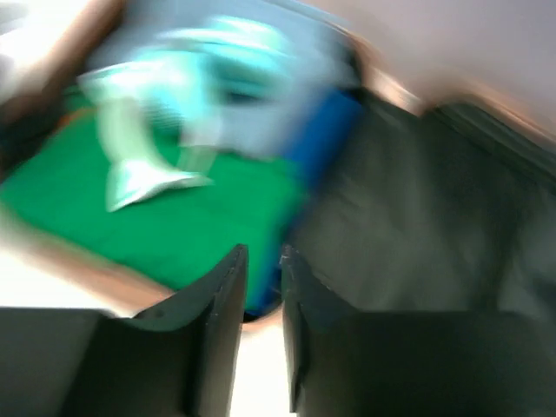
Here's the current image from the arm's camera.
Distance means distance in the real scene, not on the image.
Measure the straight-line distance from point (364, 13) to point (304, 242). Round it. Tell me briefly. About 38 centimetres apart.
Measure the straight-line distance from point (513, 142) to point (170, 228). Round it. Tell me briefly. About 47 centimetres apart.
Measure the straight-line distance from point (276, 225) to point (25, 175). Round it. Tell me briefly. About 27 centimetres apart.
Could you check if point (276, 225) is closer to the camera than 19 centimetres? Answer yes or no. No
I'd like the distance from the camera to point (170, 228). Round it. Tell me briefly. Estimated at 36 centimetres.
Compute the depth of point (158, 288) in camera coordinates. Round it. Tell me briefly. Somewhere near 34 centimetres.
Quick one: how much further out is point (513, 142) than point (25, 175)? Round it. Tell me briefly. Approximately 11 centimetres.
